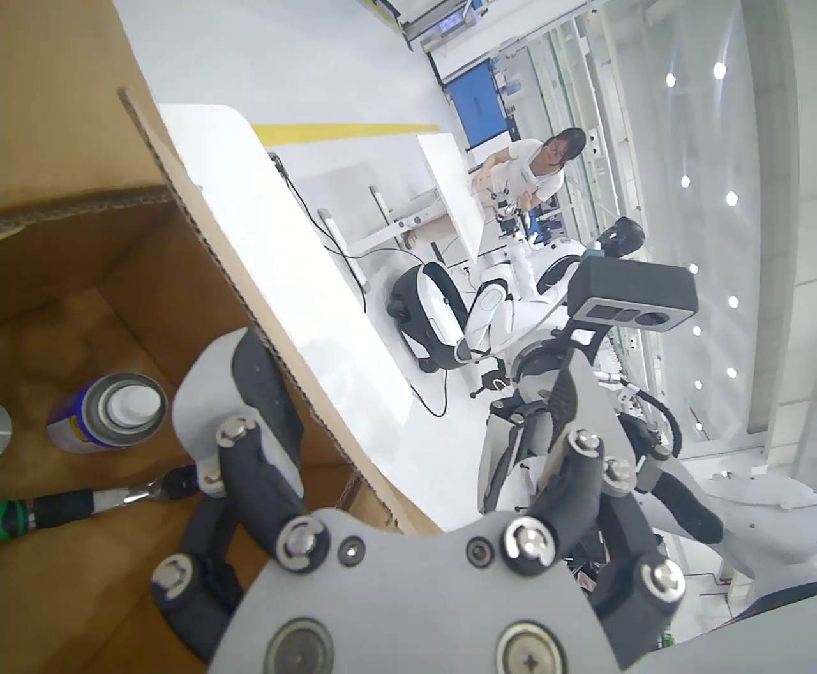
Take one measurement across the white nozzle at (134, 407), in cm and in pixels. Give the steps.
Real size ~ 2.3 cm
Edges: (134, 385), (134, 427)
Size in the image = 427 - 385 = 42 px
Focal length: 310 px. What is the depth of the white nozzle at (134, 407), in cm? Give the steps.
Distance from the camera = focal length * real size / size in the image = 310 * 2.3 / 42 = 17.0 cm
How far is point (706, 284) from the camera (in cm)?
572.2
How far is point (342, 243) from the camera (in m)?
1.67
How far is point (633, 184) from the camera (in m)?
5.88
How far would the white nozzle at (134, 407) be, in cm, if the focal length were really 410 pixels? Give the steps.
Distance from the camera = focal length * real size / size in the image = 410 * 2.3 / 42 = 22.5 cm
